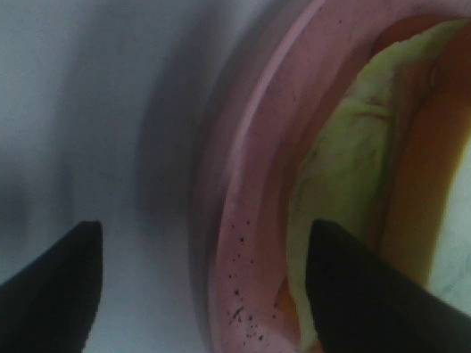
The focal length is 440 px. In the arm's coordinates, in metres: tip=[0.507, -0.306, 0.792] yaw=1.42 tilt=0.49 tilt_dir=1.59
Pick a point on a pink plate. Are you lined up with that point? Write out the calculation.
Pink plate: at (275, 110)
Where the gripper would land: (151, 199)
Gap right in the image ~ 0.046 m
Gap up in the image ~ 0.028 m
Image right, in the arm's axes = (cos(yaw), sin(yaw)) = (cos(1.42), sin(1.42)) = (0.150, 0.989)
Image up, in the arm's axes = (-sin(yaw), cos(yaw)) = (-0.989, 0.150)
Move = gap right * image right + gap up * image up = 0.046 * (0.150, 0.989) + 0.028 * (-0.989, 0.150) = (-0.021, 0.050) m
New position = tip + move = (0.507, -0.306) + (-0.021, 0.050) = (0.486, -0.256) m
Distance to move = sqrt((-0.021)**2 + 0.050**2) = 0.054 m
Lined up (within 0.02 m)? 0.054 >= 0.02, so no
